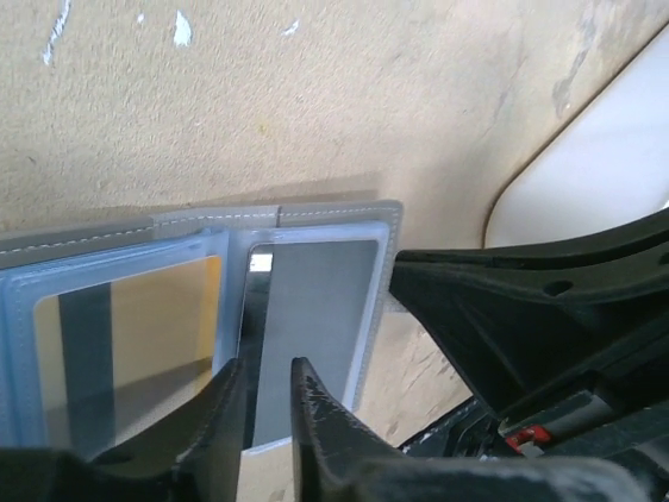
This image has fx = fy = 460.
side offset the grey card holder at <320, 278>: right: 0.02 m
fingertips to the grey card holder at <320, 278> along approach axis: 0.03 m
